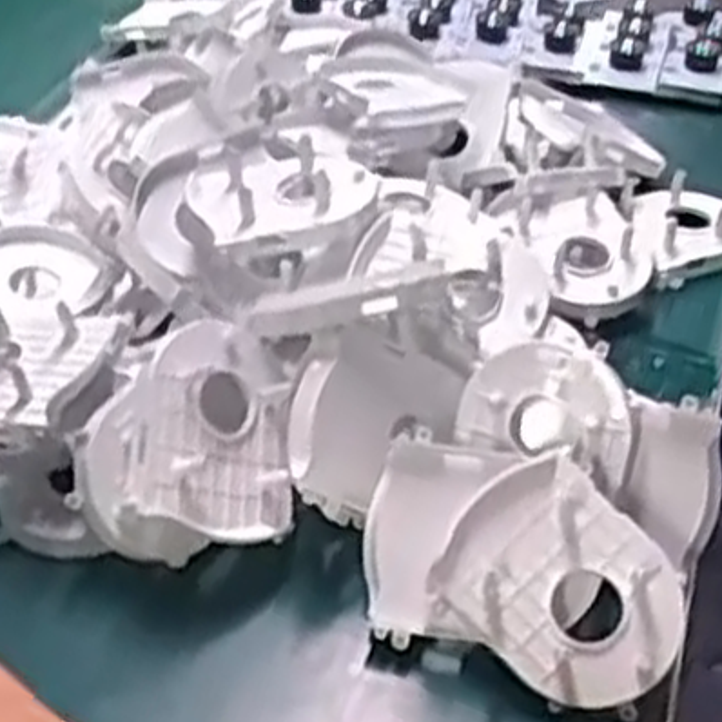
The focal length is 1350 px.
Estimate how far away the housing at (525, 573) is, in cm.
47.3
